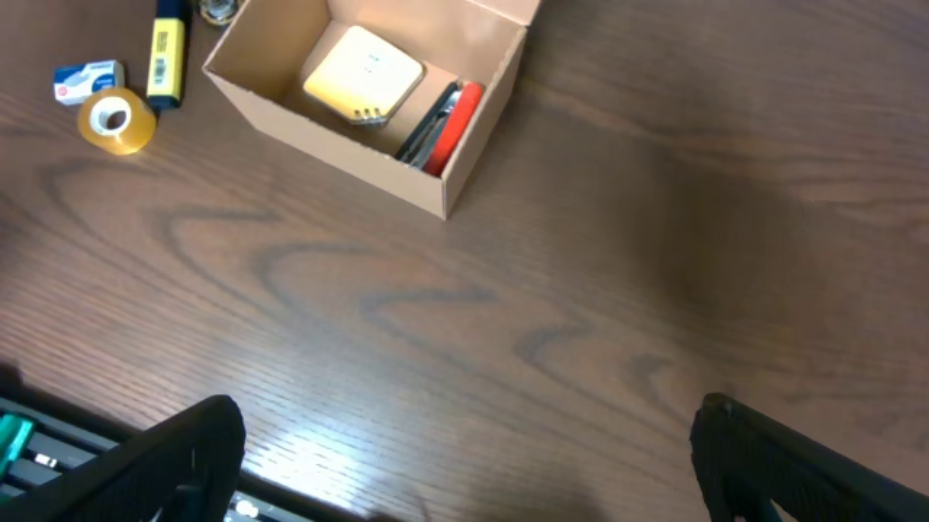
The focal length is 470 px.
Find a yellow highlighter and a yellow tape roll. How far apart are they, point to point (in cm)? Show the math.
Yellow highlighter: pixel (163, 70), depth: about 41.2 cm
Yellow tape roll: pixel (118, 116), depth: about 40.5 cm
Offset in the image plane: about 5.5 cm
Depth offset = 41.2 - 40.5 = 0.7 cm
Straight-line distance = sqrt(offset in the image plane^2 + depth offset^2) = sqrt(5.5^2 + 0.7^2) = 5.5 cm
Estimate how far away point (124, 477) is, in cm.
6.5
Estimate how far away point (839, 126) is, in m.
0.437
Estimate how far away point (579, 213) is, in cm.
41.5
